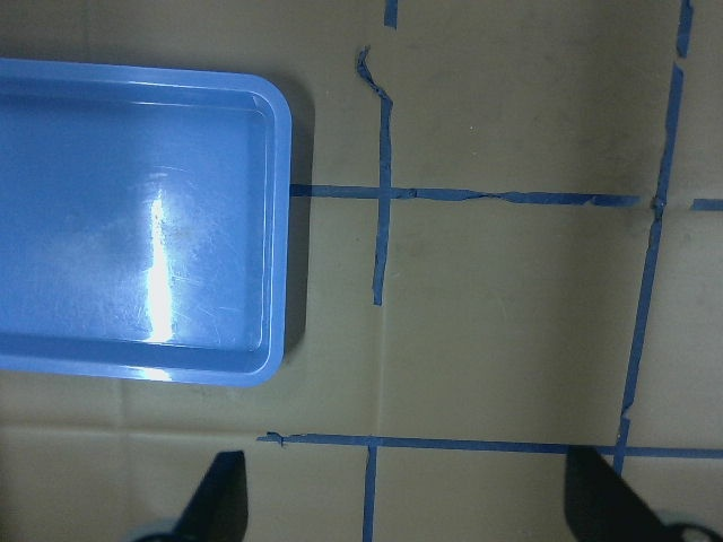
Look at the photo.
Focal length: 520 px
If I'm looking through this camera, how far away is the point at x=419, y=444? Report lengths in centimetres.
approximately 50.9cm

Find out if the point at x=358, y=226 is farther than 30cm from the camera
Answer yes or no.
yes

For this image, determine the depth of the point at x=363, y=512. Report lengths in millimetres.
approximately 527mm

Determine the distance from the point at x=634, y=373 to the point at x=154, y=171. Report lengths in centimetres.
approximately 47.5cm

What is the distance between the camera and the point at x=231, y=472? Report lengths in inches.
approximately 5.2in

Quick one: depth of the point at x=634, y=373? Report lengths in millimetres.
approximately 489mm

